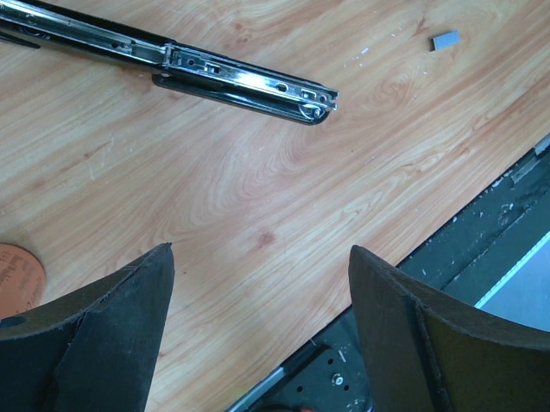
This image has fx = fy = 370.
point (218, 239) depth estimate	12.3 in
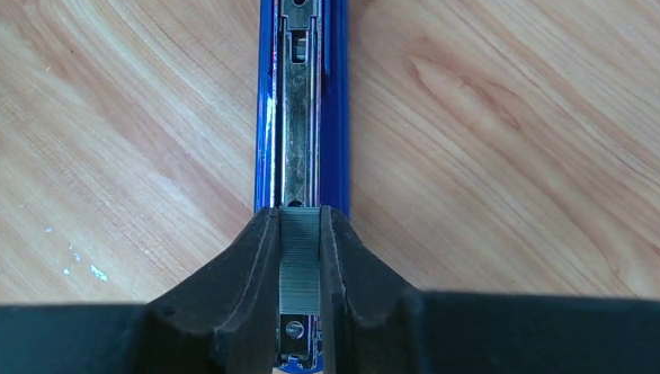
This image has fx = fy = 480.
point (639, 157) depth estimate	7.2 in
